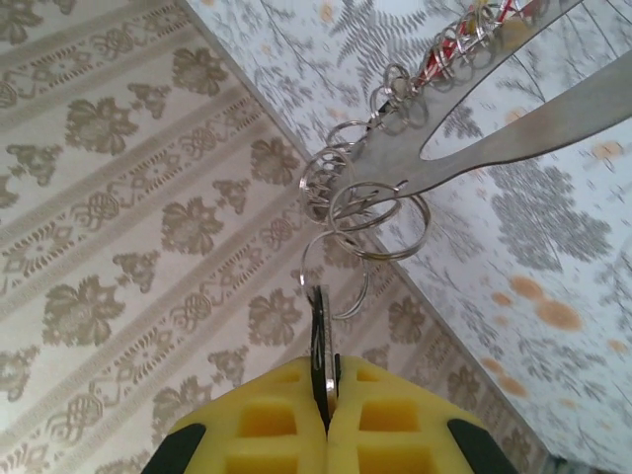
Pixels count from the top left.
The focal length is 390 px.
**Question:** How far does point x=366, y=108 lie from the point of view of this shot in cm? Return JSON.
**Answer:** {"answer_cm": 36.7}

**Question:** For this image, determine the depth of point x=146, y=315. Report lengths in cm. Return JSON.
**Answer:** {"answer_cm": 39.2}

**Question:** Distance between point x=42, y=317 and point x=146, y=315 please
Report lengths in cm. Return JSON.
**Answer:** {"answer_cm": 8.9}

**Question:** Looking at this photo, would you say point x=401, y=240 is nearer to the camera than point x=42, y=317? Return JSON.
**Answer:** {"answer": false}

